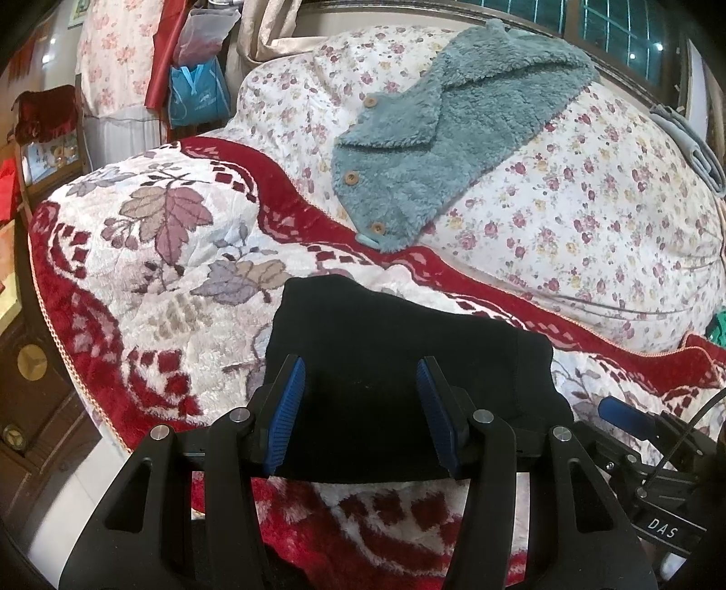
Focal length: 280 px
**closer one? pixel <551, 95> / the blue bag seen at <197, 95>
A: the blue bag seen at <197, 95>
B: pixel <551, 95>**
B: pixel <551, 95>

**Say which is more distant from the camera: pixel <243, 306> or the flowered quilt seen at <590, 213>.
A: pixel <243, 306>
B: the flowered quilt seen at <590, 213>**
B: the flowered quilt seen at <590, 213>

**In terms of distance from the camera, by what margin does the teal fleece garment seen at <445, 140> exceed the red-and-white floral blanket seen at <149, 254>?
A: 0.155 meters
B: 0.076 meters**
A: 0.155 meters

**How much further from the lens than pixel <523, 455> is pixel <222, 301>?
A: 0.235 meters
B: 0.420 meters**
A: 0.235 meters

